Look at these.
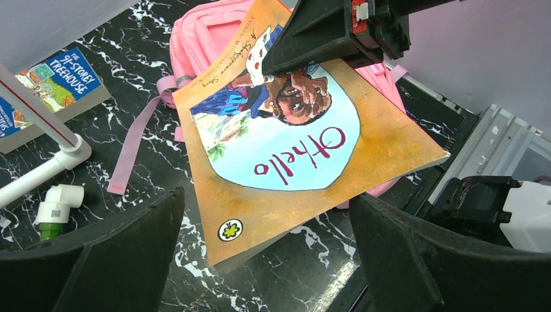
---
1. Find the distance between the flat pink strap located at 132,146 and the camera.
48.7 cm
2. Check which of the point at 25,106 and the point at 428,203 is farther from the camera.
the point at 428,203
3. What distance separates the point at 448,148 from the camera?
51.2 cm
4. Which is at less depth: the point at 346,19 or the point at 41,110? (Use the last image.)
the point at 346,19
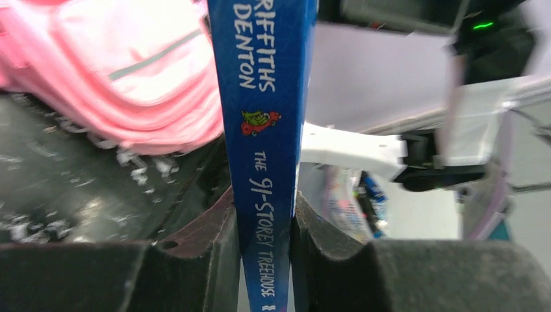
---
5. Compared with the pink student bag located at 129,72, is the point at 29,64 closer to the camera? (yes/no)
yes
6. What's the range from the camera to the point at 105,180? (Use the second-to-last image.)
46.3 cm
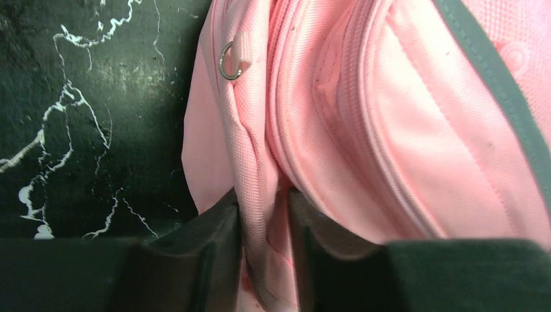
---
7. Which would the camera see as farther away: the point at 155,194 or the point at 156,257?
the point at 155,194
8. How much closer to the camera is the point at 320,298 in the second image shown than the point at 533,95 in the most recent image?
6.1 cm
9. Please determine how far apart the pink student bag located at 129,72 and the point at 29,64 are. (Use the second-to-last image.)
9.5 cm
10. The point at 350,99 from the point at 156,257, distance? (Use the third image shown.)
9.0 cm
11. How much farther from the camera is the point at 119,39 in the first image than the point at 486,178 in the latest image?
46.3 cm
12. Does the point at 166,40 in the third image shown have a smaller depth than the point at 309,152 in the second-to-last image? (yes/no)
yes
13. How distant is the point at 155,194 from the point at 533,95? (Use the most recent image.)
20.6 cm
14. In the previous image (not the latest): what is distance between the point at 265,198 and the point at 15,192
32.8 cm
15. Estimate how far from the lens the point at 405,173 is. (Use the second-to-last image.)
47.0 cm
